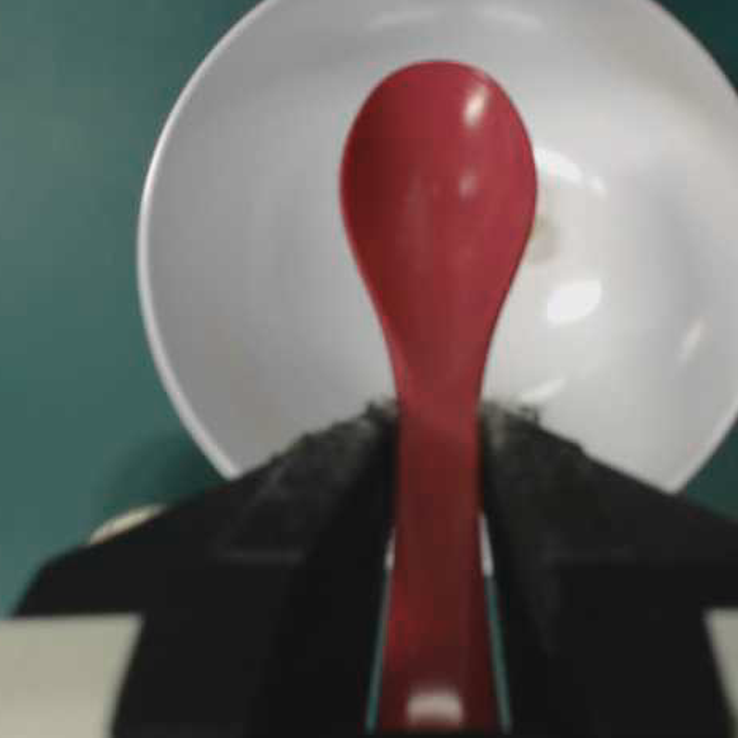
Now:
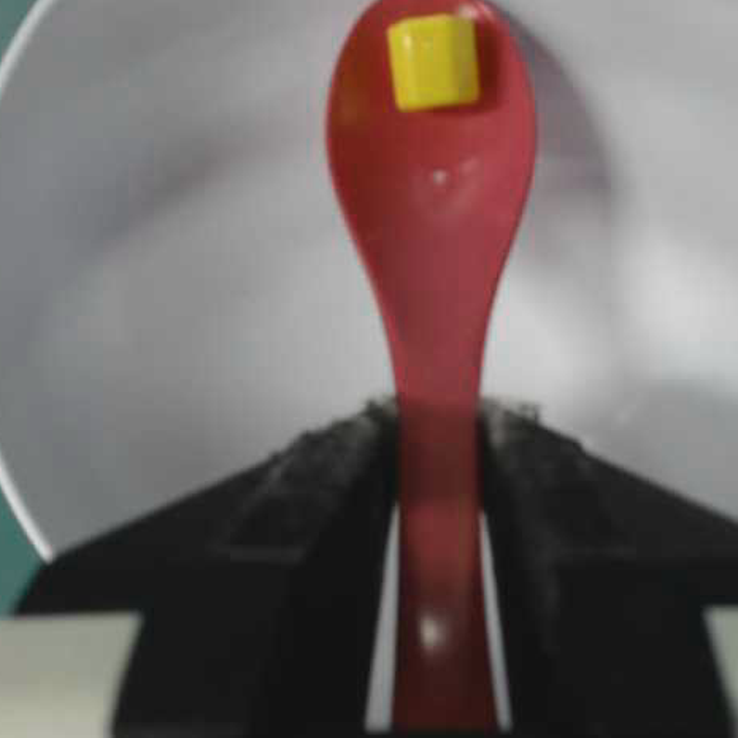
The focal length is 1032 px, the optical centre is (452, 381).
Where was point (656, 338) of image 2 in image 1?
[602, 350]
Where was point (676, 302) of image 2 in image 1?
[621, 326]
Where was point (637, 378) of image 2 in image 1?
[584, 377]
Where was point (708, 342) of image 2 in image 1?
[640, 356]
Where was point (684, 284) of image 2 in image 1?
[629, 315]
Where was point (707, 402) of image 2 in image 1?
[633, 397]
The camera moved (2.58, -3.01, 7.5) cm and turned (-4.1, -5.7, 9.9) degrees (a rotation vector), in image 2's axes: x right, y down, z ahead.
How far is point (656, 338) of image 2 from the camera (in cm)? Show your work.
Same point in image 1: (602, 350)
Lens distortion: small
Corrected for the turn = (602, 350) rotated by (4.1, 5.7, -9.9) degrees = (695, 240)
Parallax in y = 240 − 338 = -98 px
Pixels from centre = 240 − 381 = -141 px
Depth = (focal length × move down − pixels from centre × move ahead) ÷ parallax = (1032 × (-3.01) − (-141) × 7.5) ÷ (-98) = (-3106.32 − (-1057.5)) ÷ (-98) = -2048.82 ÷ (-98) = 20.9 cm
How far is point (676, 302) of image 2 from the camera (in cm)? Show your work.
Same point in image 1: (621, 326)
Lens distortion: small
Corrected for the turn = (621, 326) rotated by (4.1, 5.7, -9.9) degrees = (711, 212)
Parallax in y = 212 − 302 = -90 px
Pixels from centre = 212 − 381 = -169 px
Depth = (focal length × move down − pixels from centre × move ahead) ÷ parallax = (1032 × (-3.01) − (-169) × 7.5) ÷ (-90) = (-3106.32 − (-1267.5)) ÷ (-90) = -1838.82 ÷ (-90) = 20.4 cm
